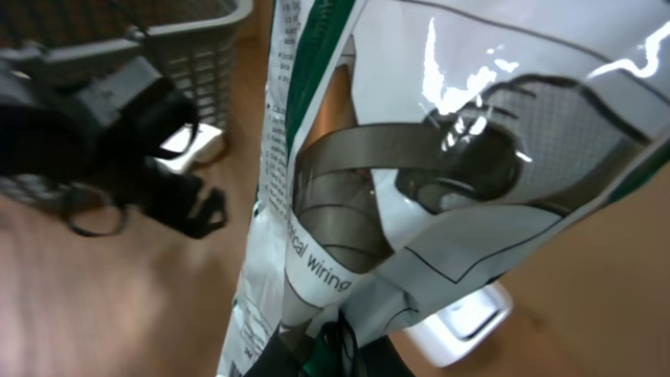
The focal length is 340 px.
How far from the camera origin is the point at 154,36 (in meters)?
0.384

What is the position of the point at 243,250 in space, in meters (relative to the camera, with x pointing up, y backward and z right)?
(-0.101, -0.542, -0.141)

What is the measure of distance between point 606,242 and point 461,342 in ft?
0.775

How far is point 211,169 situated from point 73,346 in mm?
326

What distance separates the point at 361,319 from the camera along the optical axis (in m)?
0.075

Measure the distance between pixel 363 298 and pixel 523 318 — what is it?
0.602m

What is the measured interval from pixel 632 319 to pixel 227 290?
0.565 meters

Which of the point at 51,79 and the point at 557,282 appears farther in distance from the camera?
the point at 557,282

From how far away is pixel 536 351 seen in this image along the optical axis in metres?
0.525

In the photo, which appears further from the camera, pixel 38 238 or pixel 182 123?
pixel 38 238

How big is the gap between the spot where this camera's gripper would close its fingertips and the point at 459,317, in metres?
0.434

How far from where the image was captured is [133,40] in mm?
380

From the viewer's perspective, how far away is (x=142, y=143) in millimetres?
298

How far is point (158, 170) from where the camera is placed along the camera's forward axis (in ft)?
1.123

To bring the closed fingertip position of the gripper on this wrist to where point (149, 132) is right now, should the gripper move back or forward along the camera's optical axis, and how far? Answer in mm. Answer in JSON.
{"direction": "forward", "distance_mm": 201}

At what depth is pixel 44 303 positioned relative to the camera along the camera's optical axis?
45.3 cm

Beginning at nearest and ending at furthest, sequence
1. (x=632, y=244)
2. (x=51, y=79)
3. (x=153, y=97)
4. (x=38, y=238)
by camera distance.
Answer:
(x=153, y=97) → (x=51, y=79) → (x=632, y=244) → (x=38, y=238)

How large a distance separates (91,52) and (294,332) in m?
0.412

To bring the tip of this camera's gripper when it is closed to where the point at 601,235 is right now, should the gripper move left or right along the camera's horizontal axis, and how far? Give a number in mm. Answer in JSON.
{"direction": "right", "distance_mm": 363}

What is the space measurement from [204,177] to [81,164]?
0.361m

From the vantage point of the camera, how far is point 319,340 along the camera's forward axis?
0.072 metres

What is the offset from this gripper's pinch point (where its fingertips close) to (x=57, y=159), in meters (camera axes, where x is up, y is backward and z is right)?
(0.055, -0.143, -0.194)

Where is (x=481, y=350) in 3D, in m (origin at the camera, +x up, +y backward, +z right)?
(-0.247, -0.512, 0.227)

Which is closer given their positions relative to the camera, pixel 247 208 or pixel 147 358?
pixel 147 358

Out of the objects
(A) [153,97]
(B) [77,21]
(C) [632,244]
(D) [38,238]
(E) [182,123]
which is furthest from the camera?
(B) [77,21]

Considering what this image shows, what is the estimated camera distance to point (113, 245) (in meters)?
0.513

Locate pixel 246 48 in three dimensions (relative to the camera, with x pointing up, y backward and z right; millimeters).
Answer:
(354, -860, -216)
